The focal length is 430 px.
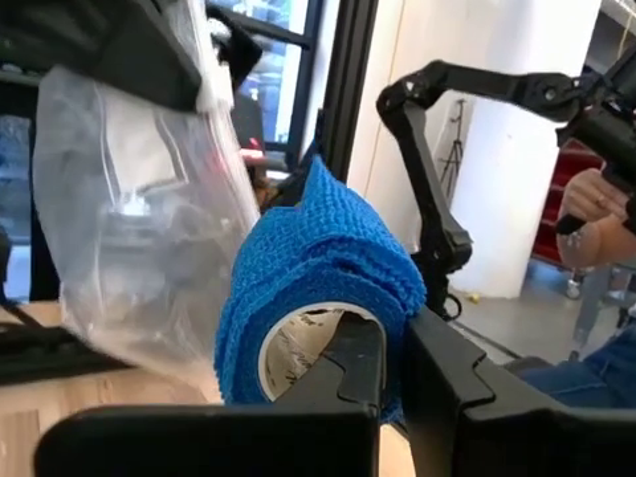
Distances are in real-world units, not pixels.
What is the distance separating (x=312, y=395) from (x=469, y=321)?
2868 millimetres

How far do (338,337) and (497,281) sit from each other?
3.298m

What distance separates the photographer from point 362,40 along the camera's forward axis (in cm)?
47.3

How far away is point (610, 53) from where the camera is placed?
331.5 cm

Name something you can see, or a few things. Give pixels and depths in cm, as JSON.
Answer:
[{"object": "plastic bag", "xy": [137, 211], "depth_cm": 16.1}]

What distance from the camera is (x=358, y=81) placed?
0.487 m

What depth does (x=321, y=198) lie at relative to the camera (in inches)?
4.47

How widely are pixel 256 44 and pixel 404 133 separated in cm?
47.7

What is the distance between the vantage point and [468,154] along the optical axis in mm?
3094

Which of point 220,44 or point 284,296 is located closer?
point 284,296

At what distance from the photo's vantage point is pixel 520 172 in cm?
287.0

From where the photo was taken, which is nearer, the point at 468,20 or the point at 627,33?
the point at 468,20

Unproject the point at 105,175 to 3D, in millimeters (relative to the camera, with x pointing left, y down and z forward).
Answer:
(77, -23, 160)

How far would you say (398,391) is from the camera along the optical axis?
0.091m

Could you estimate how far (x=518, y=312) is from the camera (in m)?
3.024

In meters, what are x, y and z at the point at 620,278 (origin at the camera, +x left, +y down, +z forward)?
(-1.699, 0.227, 2.299)

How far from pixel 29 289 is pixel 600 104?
35.35 inches

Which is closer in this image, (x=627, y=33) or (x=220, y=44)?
(x=220, y=44)
